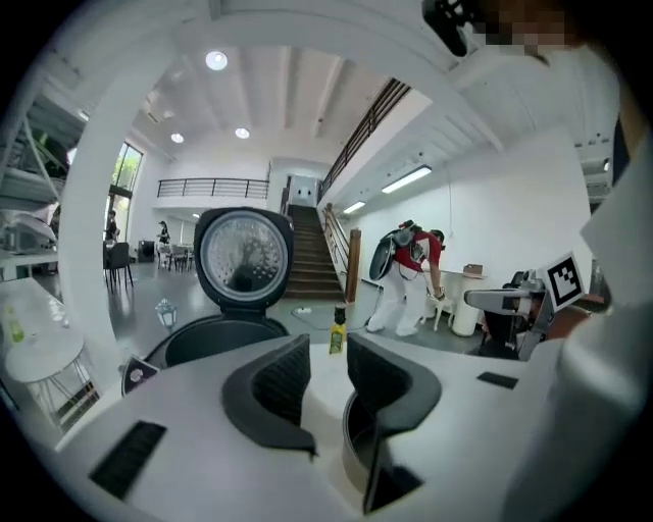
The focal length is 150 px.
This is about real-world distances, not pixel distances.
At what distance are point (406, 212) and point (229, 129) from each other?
22.151ft

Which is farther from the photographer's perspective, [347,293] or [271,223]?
[347,293]

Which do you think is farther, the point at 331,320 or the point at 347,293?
the point at 347,293

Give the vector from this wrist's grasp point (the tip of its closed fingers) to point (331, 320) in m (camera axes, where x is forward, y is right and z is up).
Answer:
(1.785, 0.054, -0.731)

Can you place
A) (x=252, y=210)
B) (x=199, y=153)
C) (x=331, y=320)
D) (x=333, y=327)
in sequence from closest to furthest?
(x=252, y=210) < (x=333, y=327) < (x=331, y=320) < (x=199, y=153)

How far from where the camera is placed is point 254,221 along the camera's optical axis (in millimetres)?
357

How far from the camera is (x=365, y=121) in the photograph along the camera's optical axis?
2458 mm

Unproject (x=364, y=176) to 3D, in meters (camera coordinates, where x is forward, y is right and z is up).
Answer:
(2.781, 0.760, 1.642)

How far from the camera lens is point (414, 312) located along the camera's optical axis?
58.98 inches

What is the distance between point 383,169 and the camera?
261.6 cm

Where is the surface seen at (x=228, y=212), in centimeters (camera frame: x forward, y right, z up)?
(33.4, -24.2, 11.7)

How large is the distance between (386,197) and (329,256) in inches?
83.88

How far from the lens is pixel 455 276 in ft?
5.734

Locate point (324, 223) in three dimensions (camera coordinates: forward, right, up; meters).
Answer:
(4.697, -0.040, 1.118)

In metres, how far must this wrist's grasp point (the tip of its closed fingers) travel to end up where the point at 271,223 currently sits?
0.325

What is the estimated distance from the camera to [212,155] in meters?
4.363

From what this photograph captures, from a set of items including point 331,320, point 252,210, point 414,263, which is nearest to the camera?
point 252,210

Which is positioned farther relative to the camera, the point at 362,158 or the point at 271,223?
the point at 362,158

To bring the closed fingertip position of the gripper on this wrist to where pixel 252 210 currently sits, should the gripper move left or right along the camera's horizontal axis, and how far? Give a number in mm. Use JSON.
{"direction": "left", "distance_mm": 189}

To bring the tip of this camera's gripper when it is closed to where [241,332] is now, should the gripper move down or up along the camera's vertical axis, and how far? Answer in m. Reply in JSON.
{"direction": "down", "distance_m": 0.131}

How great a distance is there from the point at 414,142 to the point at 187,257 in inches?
227.91

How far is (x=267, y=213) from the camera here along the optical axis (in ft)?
1.162

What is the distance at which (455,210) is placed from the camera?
1.927 metres

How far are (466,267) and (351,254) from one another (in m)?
1.739

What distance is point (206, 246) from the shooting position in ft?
1.105

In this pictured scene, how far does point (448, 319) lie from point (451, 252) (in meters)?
1.042

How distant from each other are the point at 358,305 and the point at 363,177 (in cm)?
245.2
